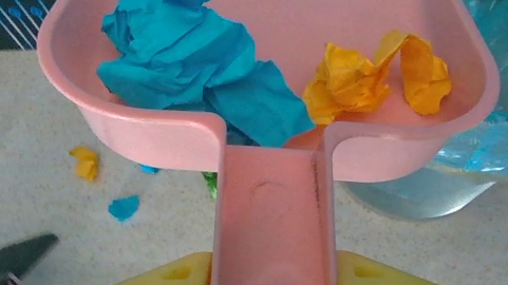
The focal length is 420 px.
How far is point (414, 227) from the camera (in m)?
0.505
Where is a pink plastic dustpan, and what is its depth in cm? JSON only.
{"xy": [298, 1], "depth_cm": 18.9}
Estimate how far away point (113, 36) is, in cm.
14.0
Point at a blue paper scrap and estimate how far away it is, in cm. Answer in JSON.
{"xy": [121, 207], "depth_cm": 54.7}
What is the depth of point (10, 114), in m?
0.648
